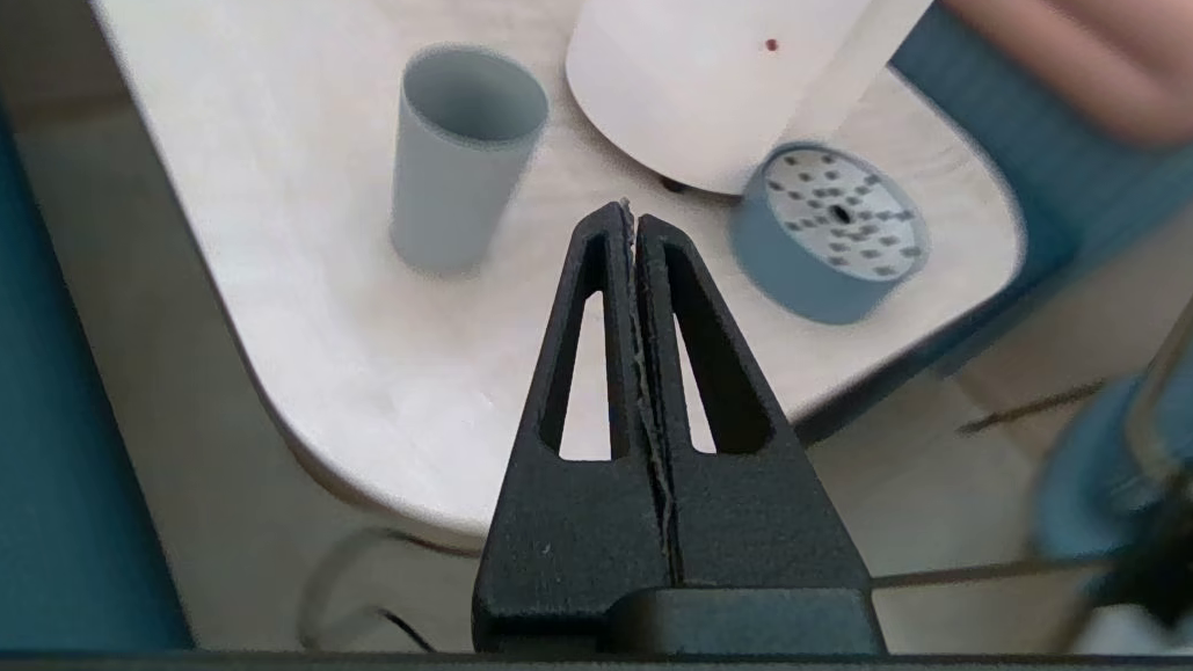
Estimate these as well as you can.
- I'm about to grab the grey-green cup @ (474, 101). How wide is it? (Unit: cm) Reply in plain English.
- To fit around the grey-green cup @ (474, 101), the fingers should spread 7 cm.
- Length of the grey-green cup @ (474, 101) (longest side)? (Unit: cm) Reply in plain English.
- The actual length of the grey-green cup @ (474, 101) is close to 13 cm.
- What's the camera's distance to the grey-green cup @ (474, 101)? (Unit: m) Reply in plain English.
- In camera coordinates, the grey-green cup @ (474, 101) has a depth of 0.42 m.
